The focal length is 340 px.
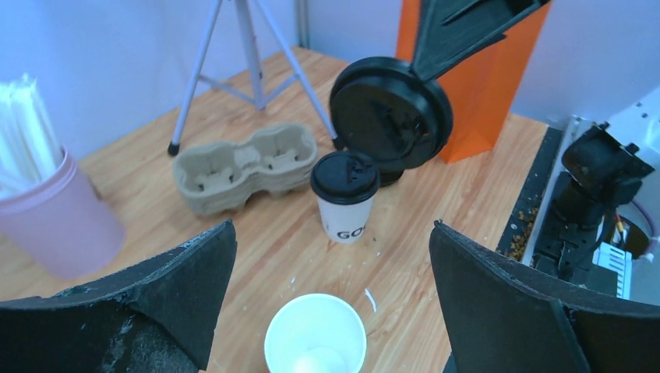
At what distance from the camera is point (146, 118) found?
71.8 centimetres

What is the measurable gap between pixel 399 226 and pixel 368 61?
0.34 m

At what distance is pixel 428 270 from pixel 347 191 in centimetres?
16.9

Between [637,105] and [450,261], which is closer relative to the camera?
[450,261]

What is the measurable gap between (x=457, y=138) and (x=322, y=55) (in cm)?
51.1

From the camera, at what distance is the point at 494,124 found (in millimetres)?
596

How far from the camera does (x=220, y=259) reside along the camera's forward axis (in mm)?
127

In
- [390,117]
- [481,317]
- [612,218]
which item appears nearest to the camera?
[481,317]

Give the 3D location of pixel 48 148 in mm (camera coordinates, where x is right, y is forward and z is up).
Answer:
(-331, 398, 45)

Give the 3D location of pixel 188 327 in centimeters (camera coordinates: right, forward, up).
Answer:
(-4.2, 10.0, -4.2)

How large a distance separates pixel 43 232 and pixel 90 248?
60 mm

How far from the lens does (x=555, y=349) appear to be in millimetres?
64

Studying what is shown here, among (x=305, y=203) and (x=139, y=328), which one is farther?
(x=305, y=203)

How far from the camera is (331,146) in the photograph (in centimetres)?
65.4

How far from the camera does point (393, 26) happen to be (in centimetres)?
83.2

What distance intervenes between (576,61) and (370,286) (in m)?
0.62

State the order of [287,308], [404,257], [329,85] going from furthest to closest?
[329,85] → [404,257] → [287,308]

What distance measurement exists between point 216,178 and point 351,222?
0.23 m

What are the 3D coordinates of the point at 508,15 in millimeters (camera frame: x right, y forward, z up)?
(108, 200, 103)

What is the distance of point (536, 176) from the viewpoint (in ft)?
1.95

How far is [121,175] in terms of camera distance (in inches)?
23.86

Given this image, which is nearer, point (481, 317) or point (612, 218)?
point (481, 317)

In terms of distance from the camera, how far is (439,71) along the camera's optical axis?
199 millimetres
